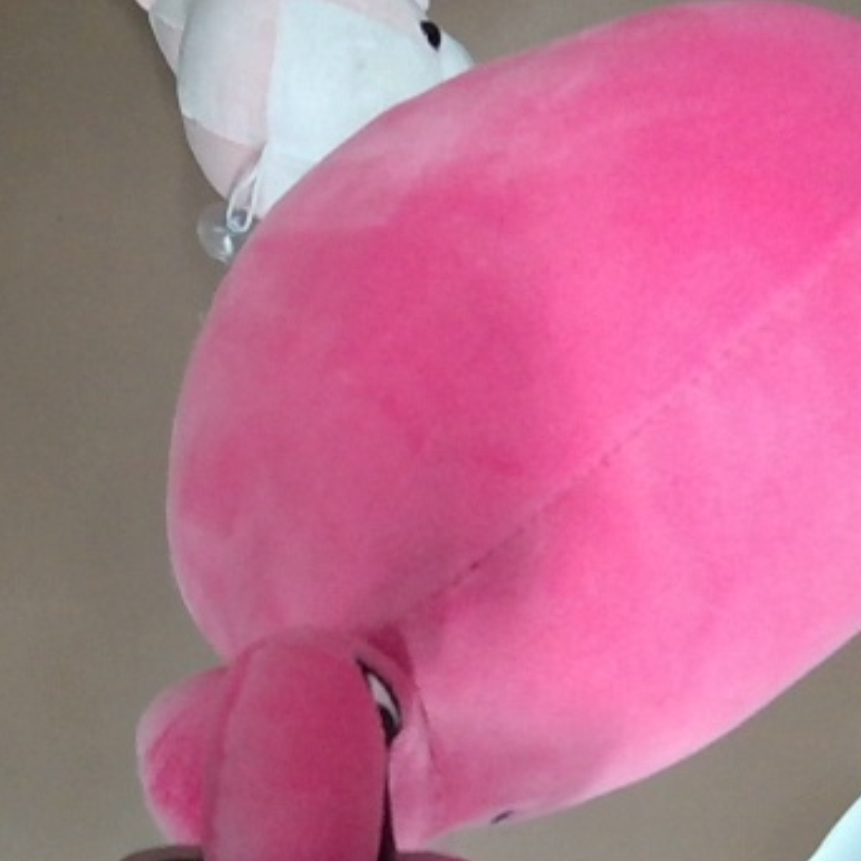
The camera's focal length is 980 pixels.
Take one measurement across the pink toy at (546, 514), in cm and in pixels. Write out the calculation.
Actual size ≈ 12.9 cm
Edges: (286, 202), (726, 729)
Apparent size = √((726 − 286)² + (729 − 202)²) = 687 px
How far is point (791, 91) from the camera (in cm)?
16.5
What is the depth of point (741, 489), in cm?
15.5
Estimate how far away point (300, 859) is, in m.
0.114
